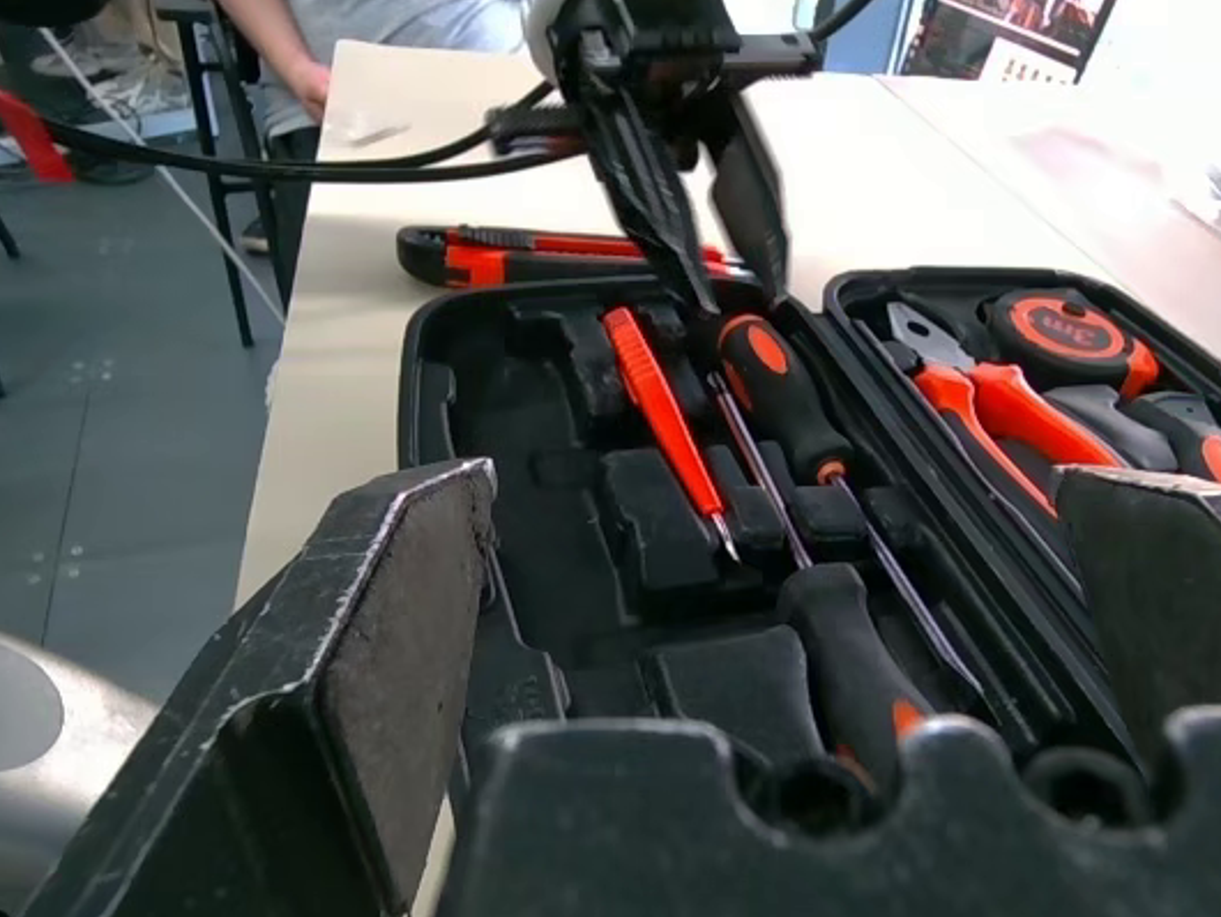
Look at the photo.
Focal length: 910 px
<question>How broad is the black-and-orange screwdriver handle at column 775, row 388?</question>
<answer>23 millimeters</answer>
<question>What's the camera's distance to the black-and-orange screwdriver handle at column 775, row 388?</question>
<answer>292 millimeters</answer>
